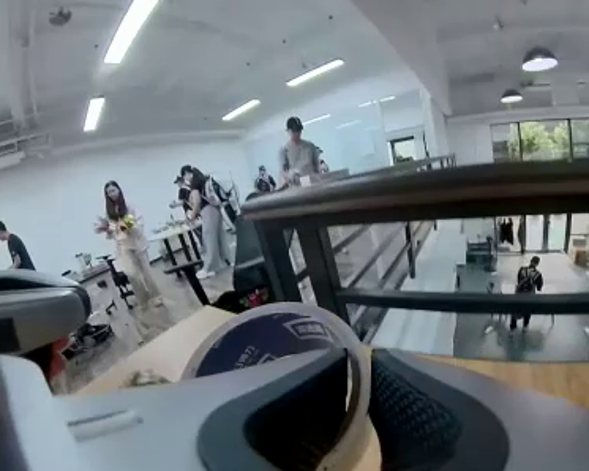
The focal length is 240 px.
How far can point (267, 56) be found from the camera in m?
4.59

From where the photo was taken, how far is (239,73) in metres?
5.16

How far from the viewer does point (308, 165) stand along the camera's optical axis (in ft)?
8.91

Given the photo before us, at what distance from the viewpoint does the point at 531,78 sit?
3.60m

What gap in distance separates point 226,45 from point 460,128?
272.05 inches

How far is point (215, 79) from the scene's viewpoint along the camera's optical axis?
5242mm

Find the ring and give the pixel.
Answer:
(255, 337)

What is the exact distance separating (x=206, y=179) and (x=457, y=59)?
6.49m

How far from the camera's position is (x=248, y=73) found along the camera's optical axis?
5240 millimetres

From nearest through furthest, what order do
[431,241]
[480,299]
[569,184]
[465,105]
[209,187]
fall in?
[569,184] < [480,299] < [431,241] < [209,187] < [465,105]

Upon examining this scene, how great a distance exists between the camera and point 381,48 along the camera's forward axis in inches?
162.02

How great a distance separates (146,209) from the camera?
19.236 ft

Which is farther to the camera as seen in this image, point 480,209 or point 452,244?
point 452,244

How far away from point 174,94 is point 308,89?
3.32m

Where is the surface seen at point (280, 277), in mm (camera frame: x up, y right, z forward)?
(-117, -42, 677)

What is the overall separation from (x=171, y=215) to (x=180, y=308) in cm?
399.9

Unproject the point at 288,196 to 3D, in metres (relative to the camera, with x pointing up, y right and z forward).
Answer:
(0.081, -0.014, 0.510)
